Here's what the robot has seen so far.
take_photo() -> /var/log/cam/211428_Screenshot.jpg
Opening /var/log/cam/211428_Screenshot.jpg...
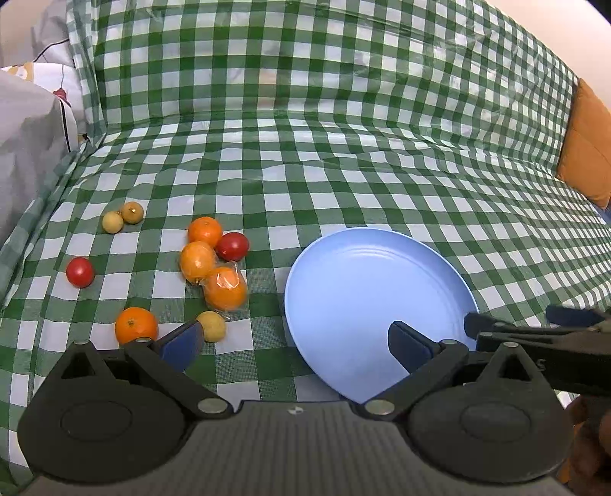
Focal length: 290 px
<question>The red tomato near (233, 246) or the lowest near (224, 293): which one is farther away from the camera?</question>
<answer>red tomato</answer>
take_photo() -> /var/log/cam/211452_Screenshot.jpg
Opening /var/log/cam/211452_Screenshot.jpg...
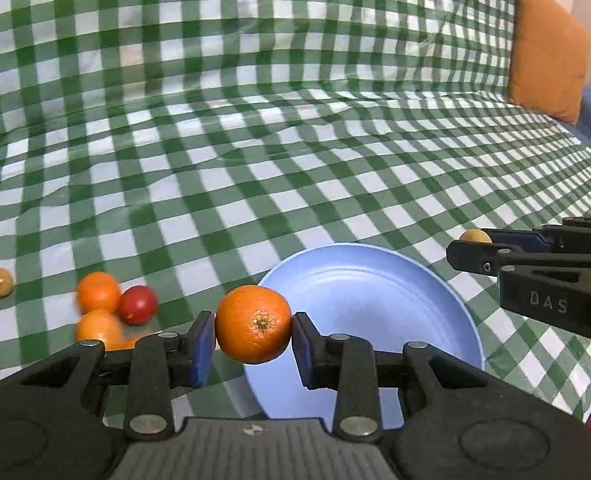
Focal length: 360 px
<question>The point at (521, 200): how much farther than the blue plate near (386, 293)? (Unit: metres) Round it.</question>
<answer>0.18</answer>
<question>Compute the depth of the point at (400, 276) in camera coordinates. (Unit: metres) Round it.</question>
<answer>0.32</answer>
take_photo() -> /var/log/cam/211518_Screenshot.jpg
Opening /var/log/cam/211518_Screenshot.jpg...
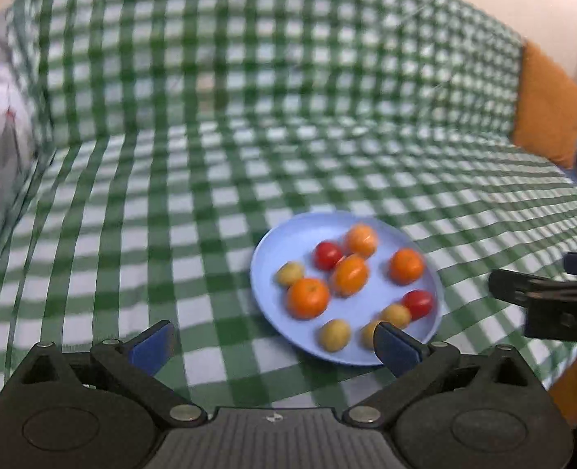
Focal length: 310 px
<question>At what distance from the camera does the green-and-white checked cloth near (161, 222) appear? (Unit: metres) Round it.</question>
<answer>0.35</answer>
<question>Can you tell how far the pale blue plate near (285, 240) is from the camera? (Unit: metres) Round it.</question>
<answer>0.34</answer>
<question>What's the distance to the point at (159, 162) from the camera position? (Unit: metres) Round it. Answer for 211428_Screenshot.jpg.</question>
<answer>0.37</answer>
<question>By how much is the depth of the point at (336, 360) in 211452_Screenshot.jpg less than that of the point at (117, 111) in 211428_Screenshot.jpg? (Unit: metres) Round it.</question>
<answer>0.31</answer>
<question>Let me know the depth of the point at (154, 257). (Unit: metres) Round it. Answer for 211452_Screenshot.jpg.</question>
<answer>0.30</answer>
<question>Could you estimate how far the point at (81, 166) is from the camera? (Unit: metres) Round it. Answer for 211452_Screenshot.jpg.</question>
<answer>0.36</answer>
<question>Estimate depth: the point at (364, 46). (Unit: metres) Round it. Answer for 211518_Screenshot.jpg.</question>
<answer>0.58</answer>
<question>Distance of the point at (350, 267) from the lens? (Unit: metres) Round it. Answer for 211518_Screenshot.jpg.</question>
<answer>0.29</answer>
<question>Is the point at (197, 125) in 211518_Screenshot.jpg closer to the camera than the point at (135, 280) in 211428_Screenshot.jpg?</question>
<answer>No.</answer>
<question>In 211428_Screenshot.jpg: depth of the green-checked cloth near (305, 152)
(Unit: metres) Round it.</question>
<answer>0.44</answer>
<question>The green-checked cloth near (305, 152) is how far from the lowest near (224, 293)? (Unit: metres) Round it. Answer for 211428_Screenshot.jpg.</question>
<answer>0.30</answer>
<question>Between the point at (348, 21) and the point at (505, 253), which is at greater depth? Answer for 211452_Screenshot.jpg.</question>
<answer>point at (348, 21)</answer>
